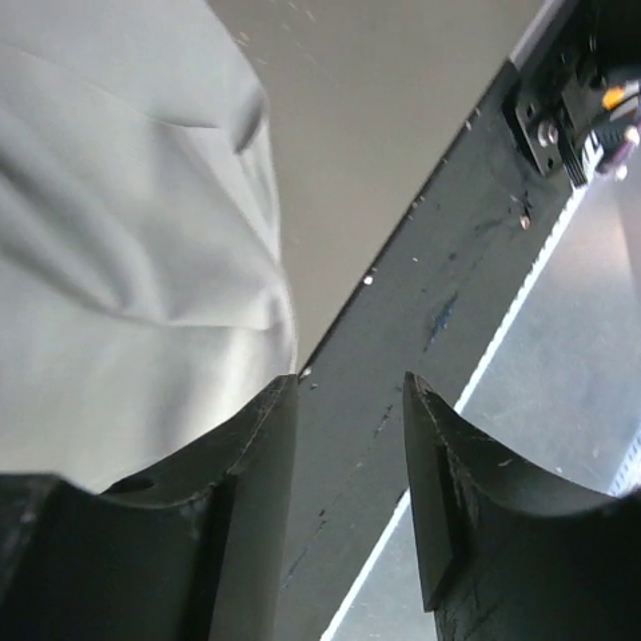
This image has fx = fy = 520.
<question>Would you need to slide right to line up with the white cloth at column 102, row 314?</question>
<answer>No.</answer>
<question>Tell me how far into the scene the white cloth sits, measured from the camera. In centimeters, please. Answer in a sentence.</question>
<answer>That's 17.5 cm.</answer>
